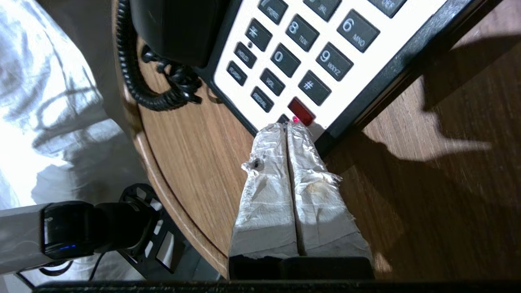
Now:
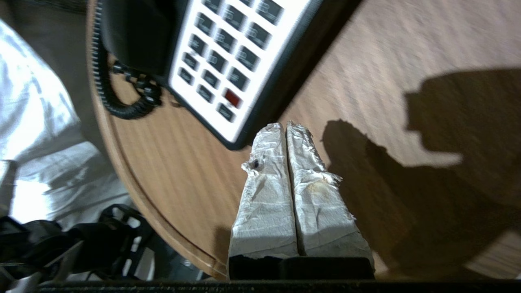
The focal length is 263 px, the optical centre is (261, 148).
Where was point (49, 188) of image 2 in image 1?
[72, 165]
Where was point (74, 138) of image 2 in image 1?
[97, 115]
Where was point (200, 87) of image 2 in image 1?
[255, 90]
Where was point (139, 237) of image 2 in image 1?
[161, 220]
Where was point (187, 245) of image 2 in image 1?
[218, 256]
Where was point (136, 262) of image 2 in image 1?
[158, 245]
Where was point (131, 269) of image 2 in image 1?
[152, 251]
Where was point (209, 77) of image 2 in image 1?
[270, 79]
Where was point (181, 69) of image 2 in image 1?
[231, 63]
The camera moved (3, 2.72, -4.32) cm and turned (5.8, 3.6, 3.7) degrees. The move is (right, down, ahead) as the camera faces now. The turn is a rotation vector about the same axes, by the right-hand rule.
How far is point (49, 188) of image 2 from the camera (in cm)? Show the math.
Same point in image 1: (72, 165)
Lens distortion: small
With the camera's turn undone = (72, 165) rotated by (-5.8, -3.6, -3.7) degrees = (45, 207)
Parallax in y = 207 − 188 = 19 px
Pixels from centre = 207 − 148 = 59 px
Depth = (focal length × move down − pixels from centre × move ahead) ÷ parallax = (263 × 2.72 − 59 × (-4.32)) ÷ 19 = (715.36 − (-254.88)) ÷ 19 = 970.24 ÷ 19 = 51.1 cm
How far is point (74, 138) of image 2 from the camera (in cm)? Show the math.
Same point in image 1: (97, 115)
Lens distortion: small
With the camera's turn undone = (97, 115) rotated by (-5.8, -3.6, -3.7) degrees = (73, 153)
Parallax in y = 153 − 138 = 15 px
Pixels from centre = 153 − 148 = 5 px
Depth = (focal length × move down − pixels from centre × move ahead) ÷ parallax = (263 × 2.72 − 5 × (-4.32)) ÷ 15 = (715.36 − (-21.6)) ÷ 15 = 736.96 ÷ 15 = 49.1 cm
